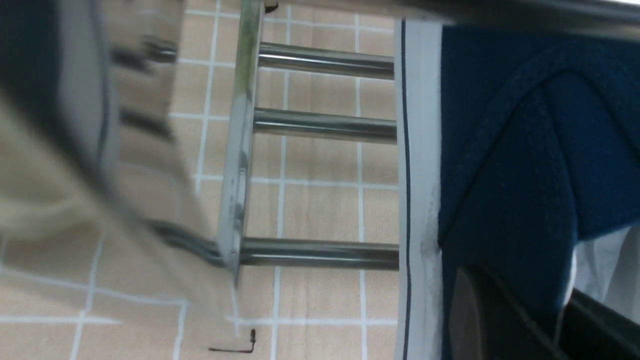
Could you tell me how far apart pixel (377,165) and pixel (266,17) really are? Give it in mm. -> About 130 mm.
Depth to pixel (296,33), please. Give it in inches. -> About 12.5 in.
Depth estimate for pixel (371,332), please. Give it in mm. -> About 246 mm.
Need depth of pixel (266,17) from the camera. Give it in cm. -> About 31.3 cm.
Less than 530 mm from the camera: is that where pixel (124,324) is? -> Yes.
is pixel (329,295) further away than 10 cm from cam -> Yes.
